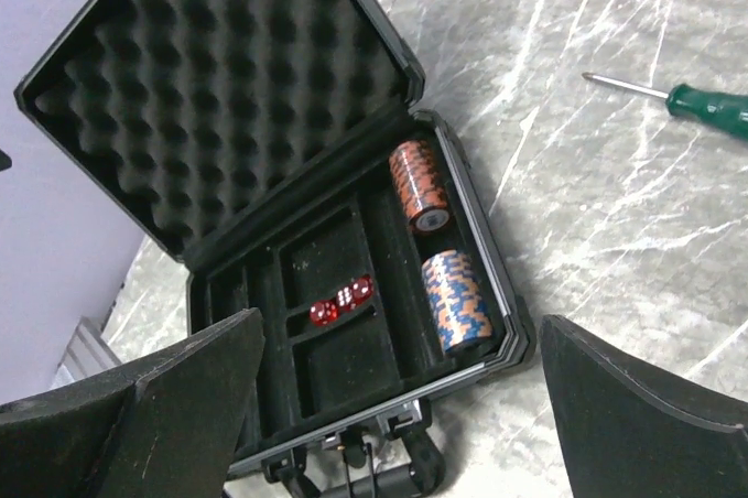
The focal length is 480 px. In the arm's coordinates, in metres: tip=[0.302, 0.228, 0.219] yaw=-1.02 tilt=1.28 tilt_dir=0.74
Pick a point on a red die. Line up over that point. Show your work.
Red die: pixel (322, 313)
Going straight down, the gripper lands at: (581, 382)
Error right in the image ~ -0.211 m
Error up in the image ~ 0.070 m
Image right, in the arm's axes = (cos(yaw), sin(yaw)) = (cos(-1.02), sin(-1.02)) = (0.523, -0.852)
Image up, in the arm's axes = (-sin(yaw), cos(yaw)) = (0.852, 0.523)
Move = error right * image right + error up * image up = -0.211 * (0.523, -0.852) + 0.070 * (0.852, 0.523) = (-0.051, 0.216) m
Goal = tip + move = (0.302, 0.228) + (-0.051, 0.216) = (0.251, 0.444) m
Length of the move = sqrt((-0.051)**2 + 0.216**2) = 0.222 m
Lined up already (within 0.02 m)? 0.222 >= 0.02, so no
